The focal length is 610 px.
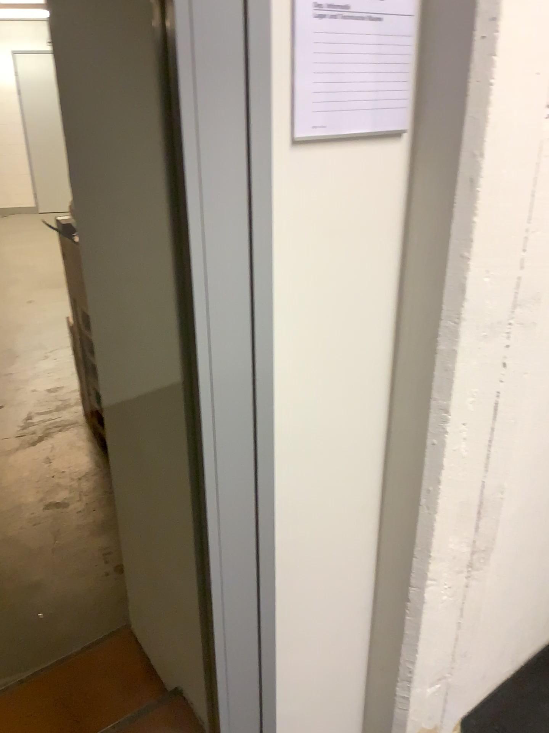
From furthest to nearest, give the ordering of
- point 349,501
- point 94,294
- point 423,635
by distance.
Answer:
1. point 94,294
2. point 423,635
3. point 349,501

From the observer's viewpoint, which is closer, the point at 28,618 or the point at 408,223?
the point at 408,223

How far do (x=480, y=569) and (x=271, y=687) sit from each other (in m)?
0.56

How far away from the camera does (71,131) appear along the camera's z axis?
1.35 metres

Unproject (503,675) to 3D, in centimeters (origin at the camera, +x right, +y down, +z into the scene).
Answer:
(65, 90, 173)

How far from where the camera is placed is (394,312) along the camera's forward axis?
106 centimetres

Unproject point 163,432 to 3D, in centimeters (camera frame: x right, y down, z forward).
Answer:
(-26, 17, 142)

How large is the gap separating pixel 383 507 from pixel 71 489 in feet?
7.44

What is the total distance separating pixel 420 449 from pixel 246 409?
0.38 meters

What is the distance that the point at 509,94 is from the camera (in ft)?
2.95

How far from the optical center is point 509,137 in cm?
93

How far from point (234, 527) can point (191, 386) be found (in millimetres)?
274

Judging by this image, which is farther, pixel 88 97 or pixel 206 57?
pixel 88 97

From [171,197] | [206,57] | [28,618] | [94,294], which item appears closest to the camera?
[206,57]

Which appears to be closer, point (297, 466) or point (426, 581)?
point (297, 466)

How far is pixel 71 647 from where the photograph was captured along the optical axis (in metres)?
2.22

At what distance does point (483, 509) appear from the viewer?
1301 mm

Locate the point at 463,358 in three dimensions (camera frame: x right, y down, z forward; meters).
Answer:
(0.33, 0.00, 1.06)

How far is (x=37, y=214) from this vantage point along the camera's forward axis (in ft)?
9.51

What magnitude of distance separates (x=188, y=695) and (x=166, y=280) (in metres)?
1.15

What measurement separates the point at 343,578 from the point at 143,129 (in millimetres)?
968

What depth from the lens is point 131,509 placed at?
5.68 feet

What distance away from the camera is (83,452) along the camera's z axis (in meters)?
3.35
